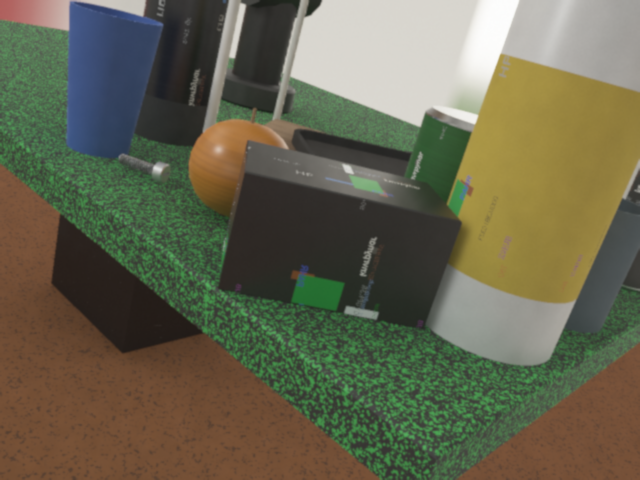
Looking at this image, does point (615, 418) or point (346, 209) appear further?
point (615, 418)

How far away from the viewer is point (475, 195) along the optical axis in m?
0.339

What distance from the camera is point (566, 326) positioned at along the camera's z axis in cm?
41.9

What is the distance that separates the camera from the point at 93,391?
5.554ft

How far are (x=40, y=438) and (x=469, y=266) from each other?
1438mm

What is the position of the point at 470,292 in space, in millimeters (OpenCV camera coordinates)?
(82, 29, 344)

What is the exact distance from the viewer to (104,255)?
189.8 cm

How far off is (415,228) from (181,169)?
257 millimetres

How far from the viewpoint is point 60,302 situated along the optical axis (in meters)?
2.059

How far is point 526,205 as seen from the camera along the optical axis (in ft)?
1.053

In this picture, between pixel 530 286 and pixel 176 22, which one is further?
pixel 176 22

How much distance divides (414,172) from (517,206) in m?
0.121

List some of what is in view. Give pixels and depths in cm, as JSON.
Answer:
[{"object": "bolt", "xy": [155, 171], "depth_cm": 47.1}]

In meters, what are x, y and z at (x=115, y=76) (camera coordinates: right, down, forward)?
(-0.154, -0.123, 0.472)

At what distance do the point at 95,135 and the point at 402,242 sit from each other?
279mm

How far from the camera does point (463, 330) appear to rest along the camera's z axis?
350mm

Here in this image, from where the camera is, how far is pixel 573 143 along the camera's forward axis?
30.7cm
